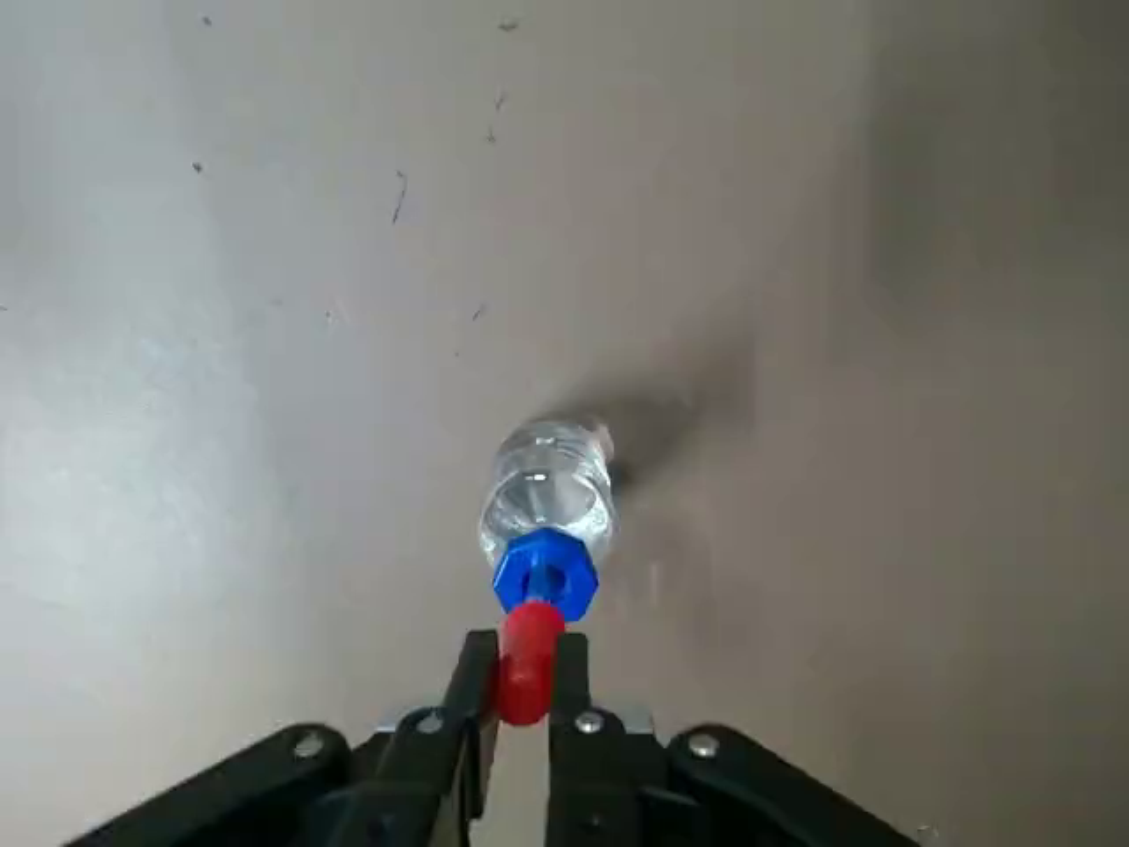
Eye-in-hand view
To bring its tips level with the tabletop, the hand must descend 17.8 cm.
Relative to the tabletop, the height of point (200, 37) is 0.0 cm.
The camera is 30.8 cm above the tabletop.
